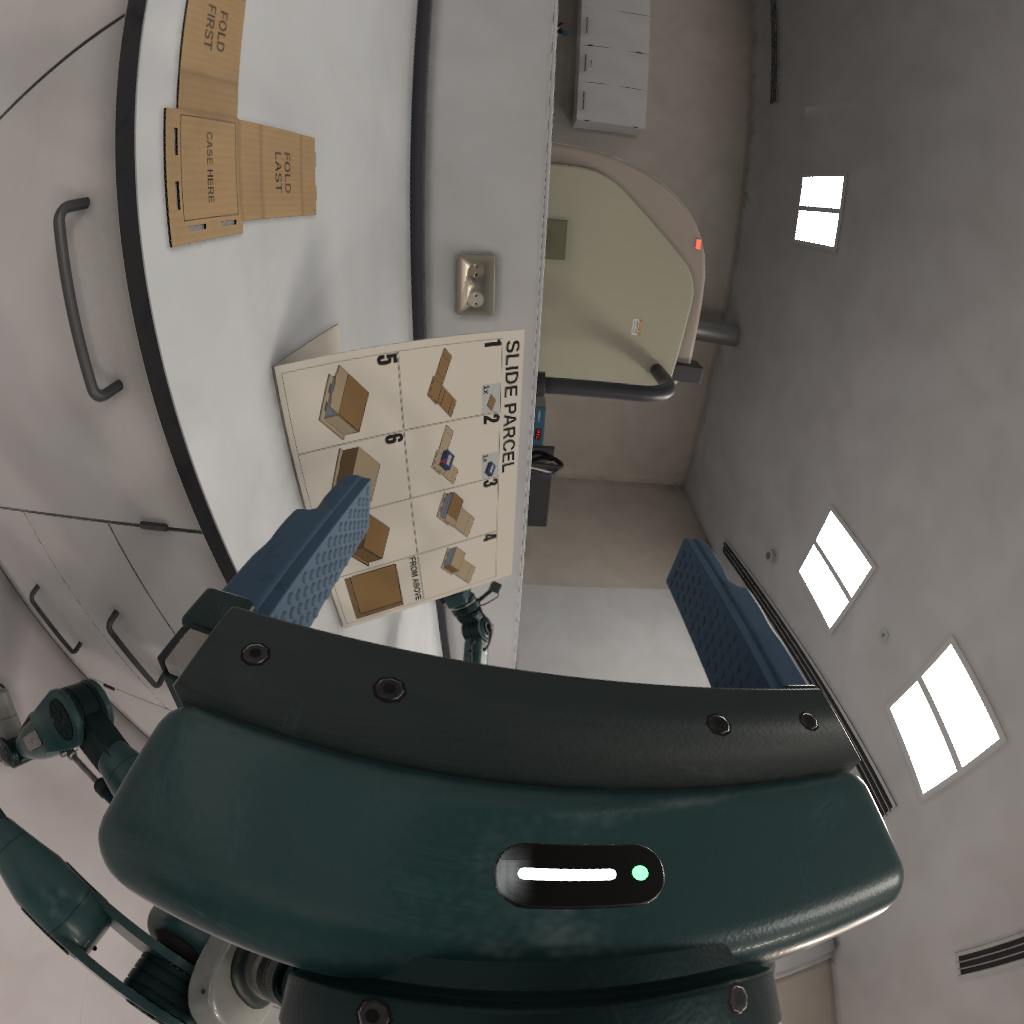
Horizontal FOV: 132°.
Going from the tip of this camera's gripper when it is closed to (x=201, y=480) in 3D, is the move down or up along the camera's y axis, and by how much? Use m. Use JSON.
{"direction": "up", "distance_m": 0.034}

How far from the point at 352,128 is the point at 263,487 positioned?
21.08 inches

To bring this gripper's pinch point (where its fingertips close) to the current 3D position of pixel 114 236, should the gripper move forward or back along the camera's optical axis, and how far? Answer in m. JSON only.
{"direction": "forward", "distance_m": 0.044}

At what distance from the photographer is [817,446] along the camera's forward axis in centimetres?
259.1

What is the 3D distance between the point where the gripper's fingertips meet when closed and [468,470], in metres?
0.46

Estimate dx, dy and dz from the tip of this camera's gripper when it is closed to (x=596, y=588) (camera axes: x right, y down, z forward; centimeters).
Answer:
(72.9, 65.7, 361.6)

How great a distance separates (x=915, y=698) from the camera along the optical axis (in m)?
1.45

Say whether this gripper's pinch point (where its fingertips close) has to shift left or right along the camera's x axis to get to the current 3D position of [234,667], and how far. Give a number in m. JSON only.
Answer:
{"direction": "left", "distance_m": 0.045}

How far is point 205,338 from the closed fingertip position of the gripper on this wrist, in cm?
33.1

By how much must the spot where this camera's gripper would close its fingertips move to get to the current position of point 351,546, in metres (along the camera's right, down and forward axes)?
(-0.055, 0.003, -0.021)

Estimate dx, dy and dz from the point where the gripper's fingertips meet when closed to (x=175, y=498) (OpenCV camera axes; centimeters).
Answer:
(-33.6, -2.1, 19.6)

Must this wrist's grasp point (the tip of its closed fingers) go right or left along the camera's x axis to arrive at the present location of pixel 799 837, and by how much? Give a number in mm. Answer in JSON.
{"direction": "right", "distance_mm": 33}

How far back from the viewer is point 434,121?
2.259ft

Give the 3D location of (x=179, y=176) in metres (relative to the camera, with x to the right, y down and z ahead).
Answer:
(-0.247, -0.250, 0.195)

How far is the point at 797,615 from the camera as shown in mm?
2723

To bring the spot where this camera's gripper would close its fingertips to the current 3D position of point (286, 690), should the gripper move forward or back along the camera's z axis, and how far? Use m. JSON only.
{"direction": "back", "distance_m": 0.102}

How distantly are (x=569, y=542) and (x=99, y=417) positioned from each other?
4.21m

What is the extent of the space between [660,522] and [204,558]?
4.71m

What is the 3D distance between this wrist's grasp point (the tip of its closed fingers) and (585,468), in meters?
5.18

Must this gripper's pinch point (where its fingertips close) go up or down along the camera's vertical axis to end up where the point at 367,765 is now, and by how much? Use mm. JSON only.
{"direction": "down", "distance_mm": 23}
